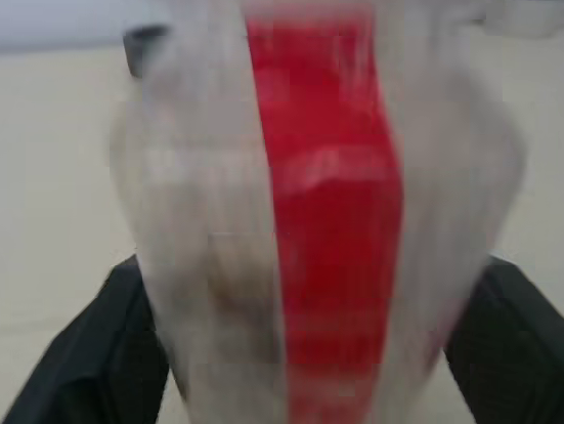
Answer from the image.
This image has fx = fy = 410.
- Can you tell how far point [546, 311] is from the camera in cm? Just the number.
= 6.8
- Looking at this photo, what's the depth of point [87, 332] in cm? Just the number.
= 6.1
- Is point [287, 415] in excess of 10 centimeters from the lens? Reply YES or NO.
= NO
- distance camera point [241, 268]
Use cm. Just the number.
= 6.2
- Depth reading at point [78, 316] in cm? Just the number.
= 6.4
